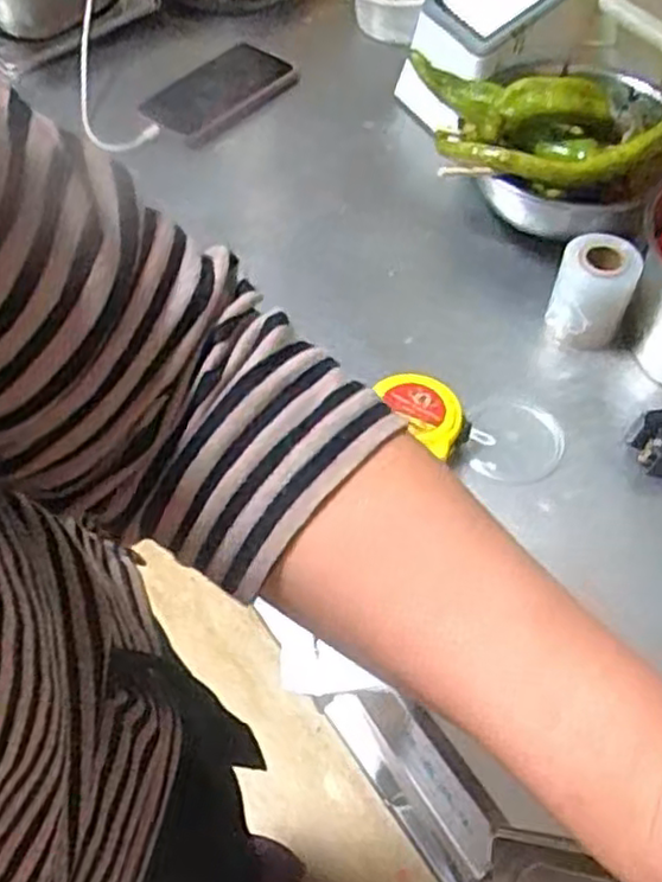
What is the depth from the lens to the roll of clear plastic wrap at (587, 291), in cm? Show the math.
Edge pixels: (610, 234), (576, 349)
Real size across the line of sight: about 8.7 cm
Apparent size = sqrt((610 - 576)^2 + (349 - 234)^2) = 120 px
Focal length: about 810 px
Distance from the camera = focal length * real size / apparent size = 810 * 8.7 / 120 = 58.7 cm
